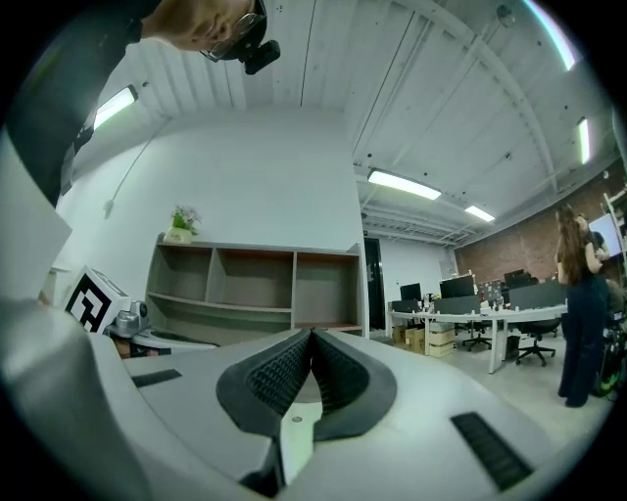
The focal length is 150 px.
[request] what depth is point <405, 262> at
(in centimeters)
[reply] Approximately 369.1 cm.
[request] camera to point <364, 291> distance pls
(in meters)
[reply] Depth: 0.535 m.
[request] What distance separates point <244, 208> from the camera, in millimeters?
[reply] Estimated at 694 mm.
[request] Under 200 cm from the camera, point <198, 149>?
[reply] yes
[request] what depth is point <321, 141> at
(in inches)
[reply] The camera is 37.4 in from point <321, 141>.
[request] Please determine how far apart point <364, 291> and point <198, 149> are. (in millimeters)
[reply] I'd say 1395 mm.
